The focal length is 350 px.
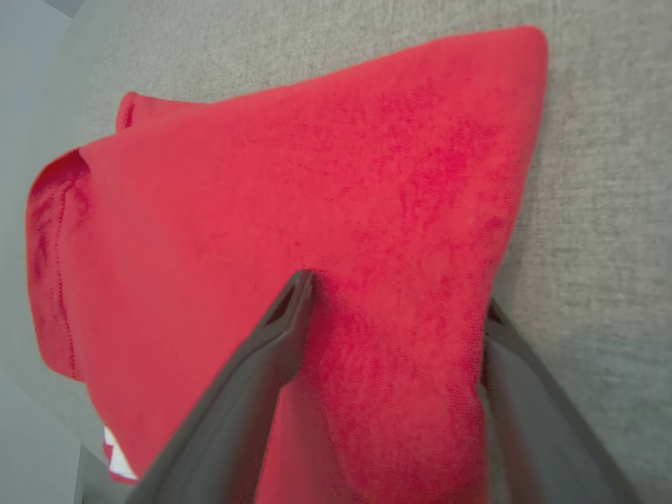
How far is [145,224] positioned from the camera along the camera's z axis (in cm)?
15.7

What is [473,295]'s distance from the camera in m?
0.08

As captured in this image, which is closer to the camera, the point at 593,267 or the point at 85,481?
the point at 593,267

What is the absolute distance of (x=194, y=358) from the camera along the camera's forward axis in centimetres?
13.8

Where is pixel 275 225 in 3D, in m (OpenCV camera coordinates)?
(-0.021, -0.009, 0.122)

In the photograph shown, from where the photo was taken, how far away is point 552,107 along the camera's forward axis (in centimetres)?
8.3

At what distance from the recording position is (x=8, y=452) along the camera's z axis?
717 mm

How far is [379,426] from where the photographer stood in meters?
0.09

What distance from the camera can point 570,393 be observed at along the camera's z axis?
0.07 m

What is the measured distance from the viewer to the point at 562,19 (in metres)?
0.08

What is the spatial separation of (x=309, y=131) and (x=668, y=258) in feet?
0.34

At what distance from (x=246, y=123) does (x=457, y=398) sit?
0.369ft

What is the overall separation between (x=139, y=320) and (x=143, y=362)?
0.060ft

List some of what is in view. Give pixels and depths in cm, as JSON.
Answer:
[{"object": "garment", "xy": [343, 176], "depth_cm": 10.8}]

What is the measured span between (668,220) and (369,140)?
76 millimetres

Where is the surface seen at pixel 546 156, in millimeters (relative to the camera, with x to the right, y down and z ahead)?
(54, -24, 83)

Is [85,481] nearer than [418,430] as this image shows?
No

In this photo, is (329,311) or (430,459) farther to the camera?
(329,311)
